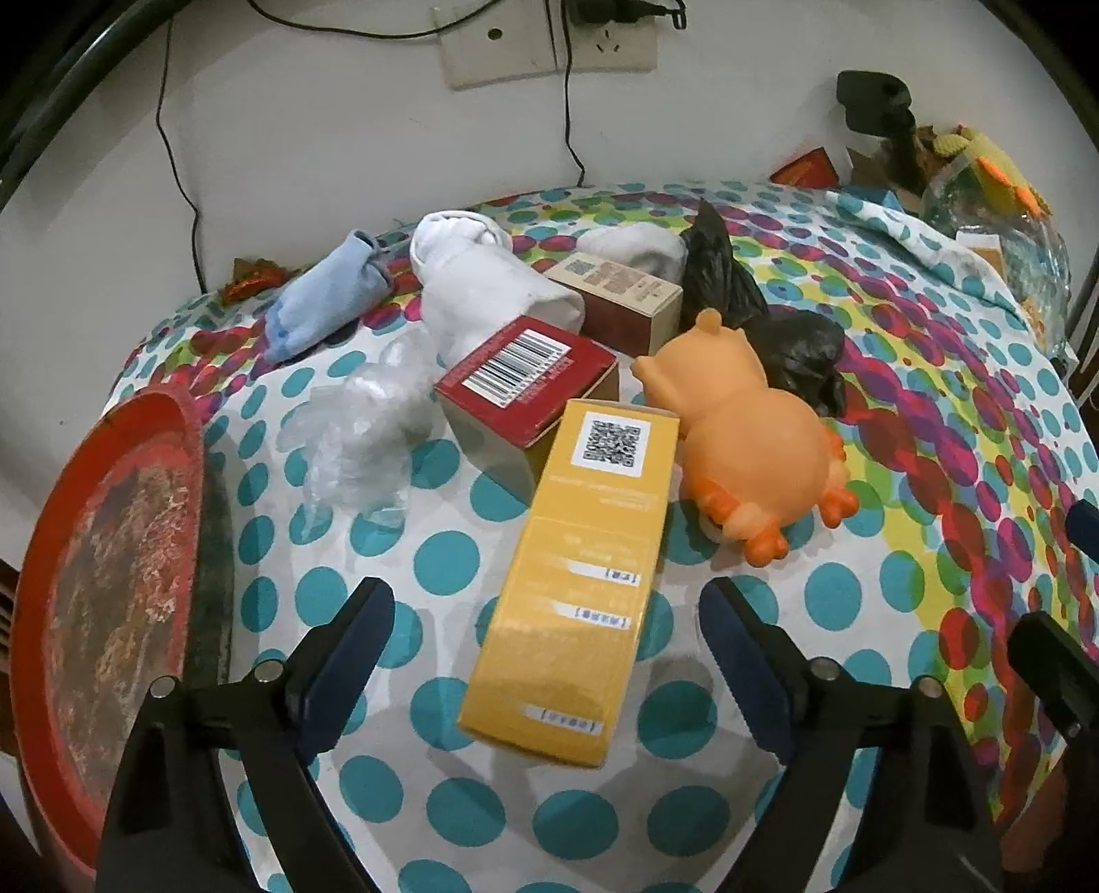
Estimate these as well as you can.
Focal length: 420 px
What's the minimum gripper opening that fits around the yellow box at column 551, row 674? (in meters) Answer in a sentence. For the yellow box at column 551, row 674, the width is 0.029 meters.
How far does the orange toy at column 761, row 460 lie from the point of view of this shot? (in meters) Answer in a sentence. The scene depth at the orange toy at column 761, row 460 is 0.108 meters.
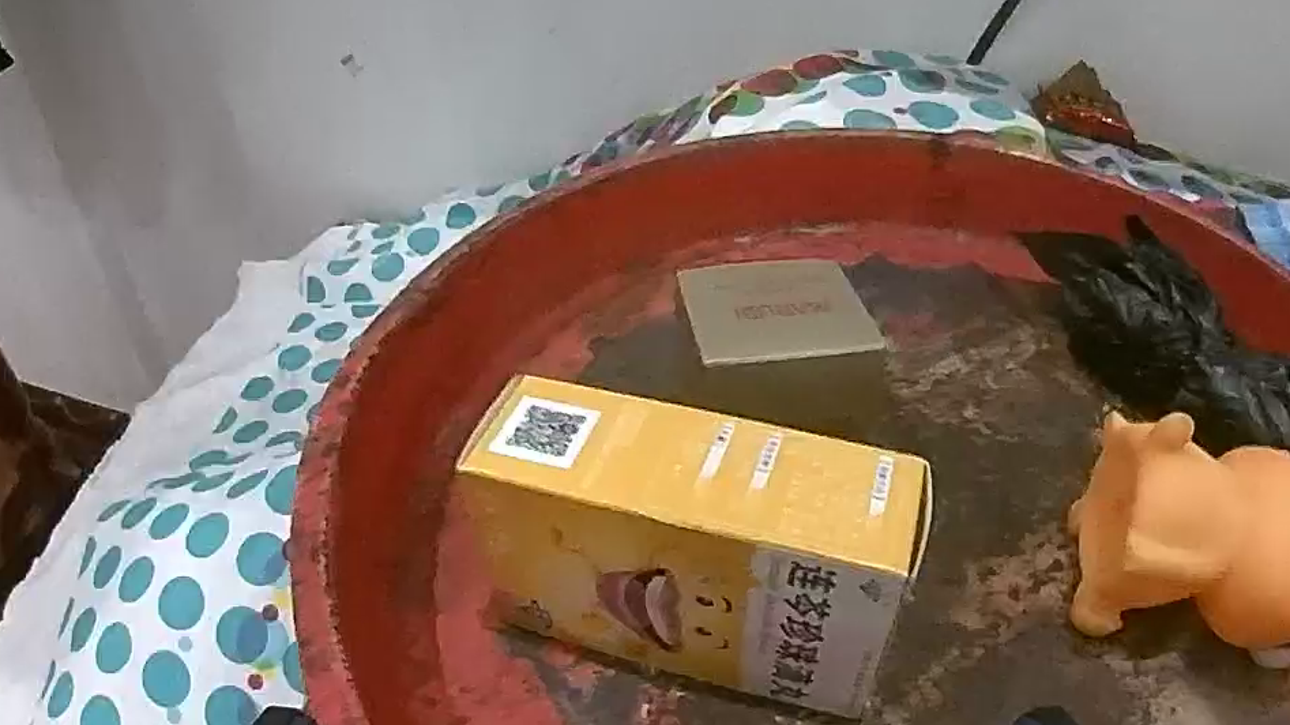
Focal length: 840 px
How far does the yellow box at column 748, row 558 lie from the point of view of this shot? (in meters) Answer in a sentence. The scene depth at the yellow box at column 748, row 558 is 0.144 meters.
